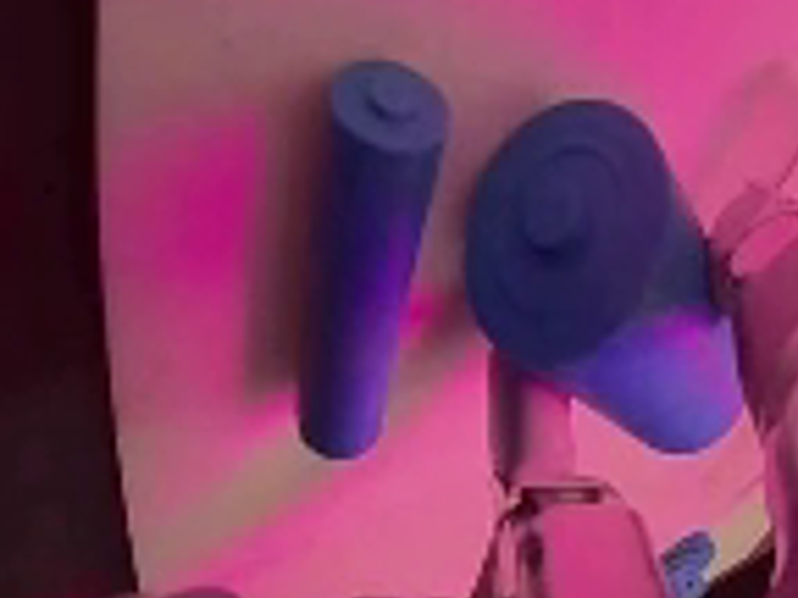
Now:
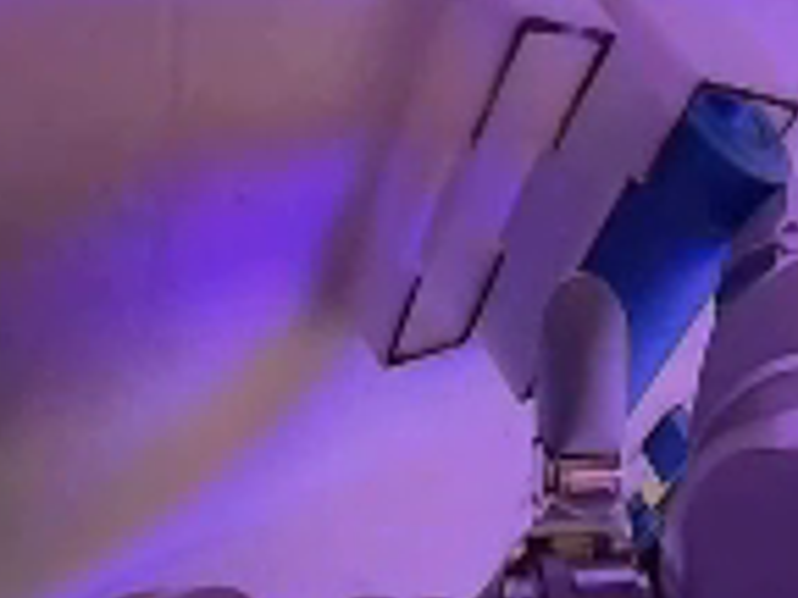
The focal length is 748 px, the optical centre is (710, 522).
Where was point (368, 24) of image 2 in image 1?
[713, 108]
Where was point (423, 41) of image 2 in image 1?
[740, 120]
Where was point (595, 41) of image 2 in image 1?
out of view
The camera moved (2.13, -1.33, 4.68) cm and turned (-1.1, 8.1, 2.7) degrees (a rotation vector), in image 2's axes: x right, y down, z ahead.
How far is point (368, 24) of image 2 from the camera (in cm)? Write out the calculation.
In image 1: (713, 108)
Lens distortion: too large to triangulate
Depth by eye: about 7.8 cm
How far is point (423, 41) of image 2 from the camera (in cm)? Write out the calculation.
In image 1: (740, 120)
Lens distortion: too large to triangulate
Depth by eye: about 8.6 cm
